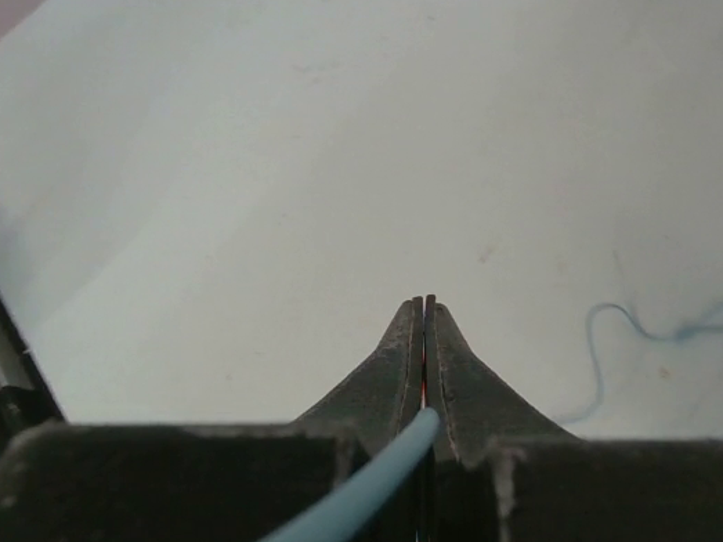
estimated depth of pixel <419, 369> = 0.10 m
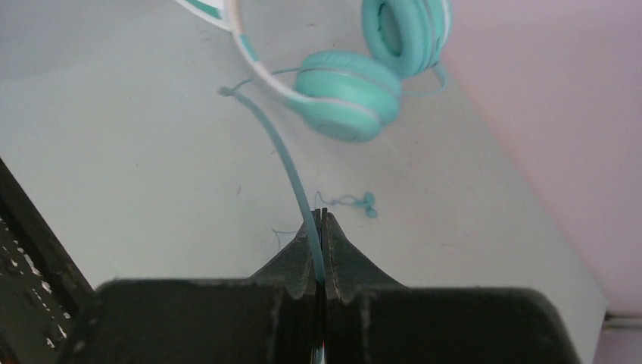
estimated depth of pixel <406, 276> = 0.46 m
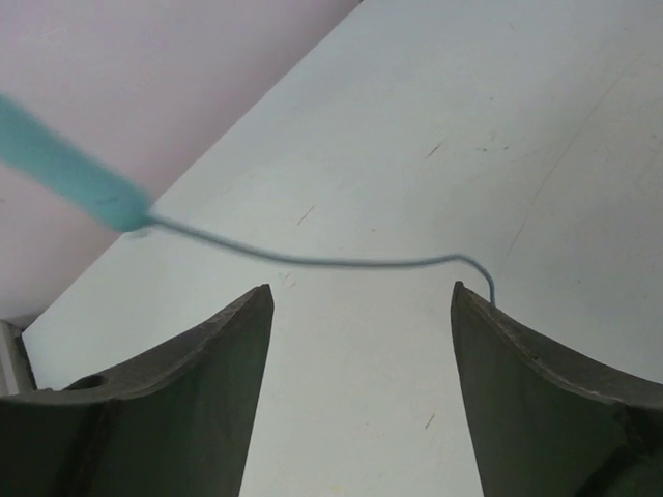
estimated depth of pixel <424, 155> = 0.43 m
